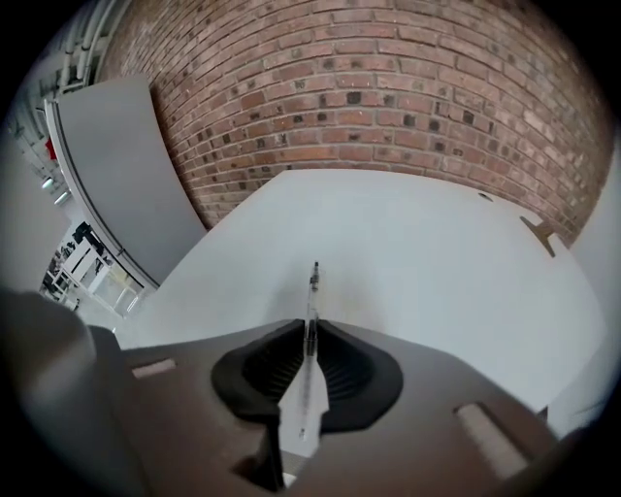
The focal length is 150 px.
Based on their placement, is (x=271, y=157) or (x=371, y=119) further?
(x=271, y=157)

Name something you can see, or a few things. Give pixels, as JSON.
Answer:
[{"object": "slim clear pen", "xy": [313, 291]}]

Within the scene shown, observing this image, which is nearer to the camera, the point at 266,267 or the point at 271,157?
the point at 266,267

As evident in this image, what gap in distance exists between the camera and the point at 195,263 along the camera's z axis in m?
0.21

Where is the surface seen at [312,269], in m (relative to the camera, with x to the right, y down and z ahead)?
(0.003, 0.028, 0.184)

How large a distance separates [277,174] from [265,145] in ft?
0.44

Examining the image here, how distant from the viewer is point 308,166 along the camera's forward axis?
0.54 meters

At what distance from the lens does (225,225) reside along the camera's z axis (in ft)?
0.92

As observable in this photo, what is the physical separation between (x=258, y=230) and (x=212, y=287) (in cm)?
12.4

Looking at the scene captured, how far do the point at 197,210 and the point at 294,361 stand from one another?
4.159ft

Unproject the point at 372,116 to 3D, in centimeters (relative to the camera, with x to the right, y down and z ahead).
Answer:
(19.6, -41.6, 35.6)

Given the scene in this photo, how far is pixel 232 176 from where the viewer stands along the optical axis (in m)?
0.67

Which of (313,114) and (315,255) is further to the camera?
(313,114)

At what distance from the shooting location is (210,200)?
83.7 cm

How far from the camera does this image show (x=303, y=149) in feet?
1.63

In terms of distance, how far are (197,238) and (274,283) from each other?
105.6cm

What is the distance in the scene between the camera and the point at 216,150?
1.902 feet

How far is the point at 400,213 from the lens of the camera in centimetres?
25.9
